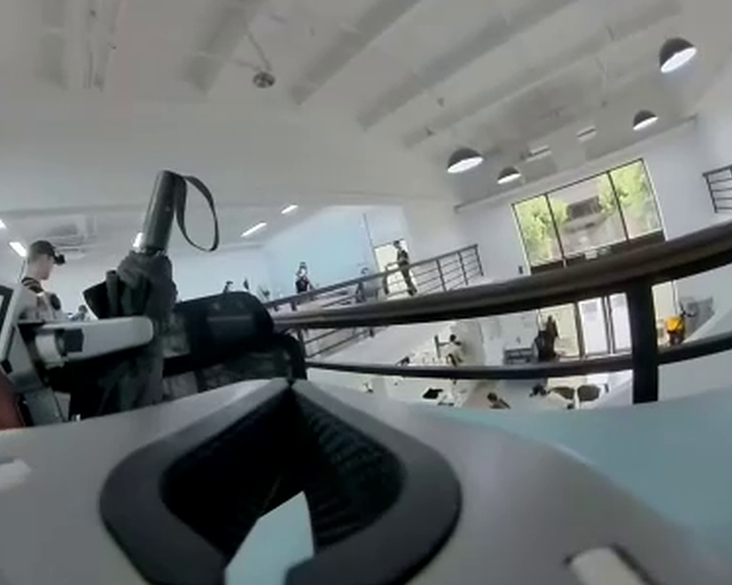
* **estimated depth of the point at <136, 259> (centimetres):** 24.3
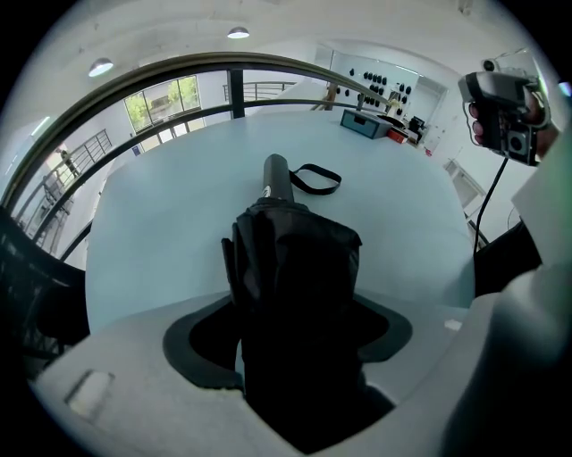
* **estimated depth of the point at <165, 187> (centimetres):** 17.0
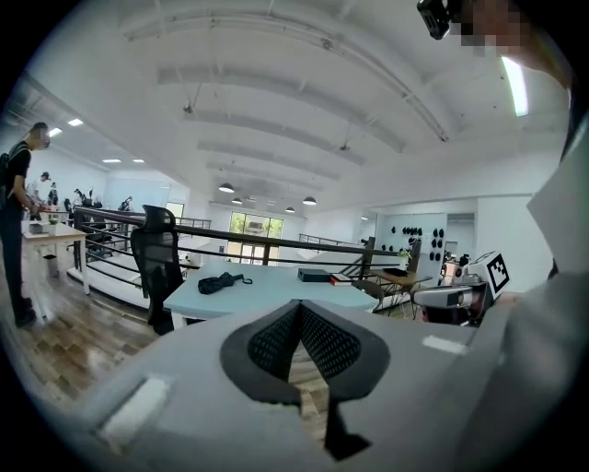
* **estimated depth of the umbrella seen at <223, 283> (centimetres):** 70.7
